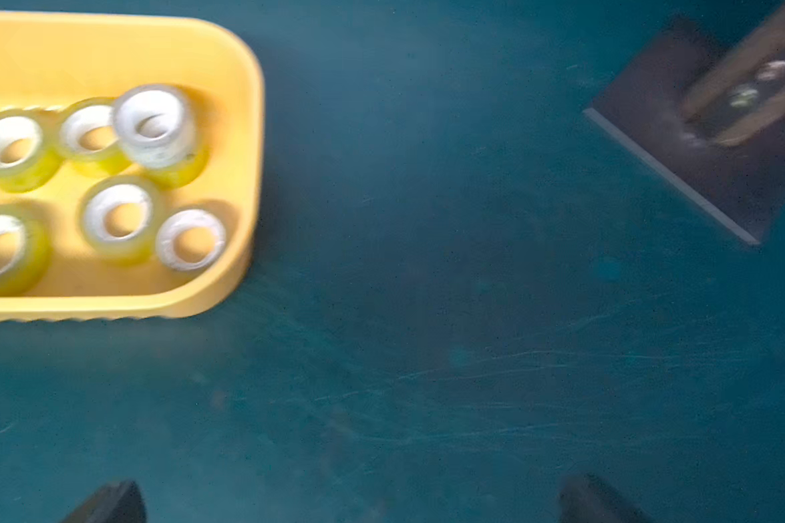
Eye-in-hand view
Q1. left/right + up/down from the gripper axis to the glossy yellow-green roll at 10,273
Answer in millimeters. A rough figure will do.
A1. 186mm to the left, 28mm down.

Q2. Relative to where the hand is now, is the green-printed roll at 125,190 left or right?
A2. Left.

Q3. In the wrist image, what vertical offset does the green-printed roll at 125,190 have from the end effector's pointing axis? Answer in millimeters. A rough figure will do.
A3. 2mm up.

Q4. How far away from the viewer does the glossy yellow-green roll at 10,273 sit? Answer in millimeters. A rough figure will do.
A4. Approx. 252mm.

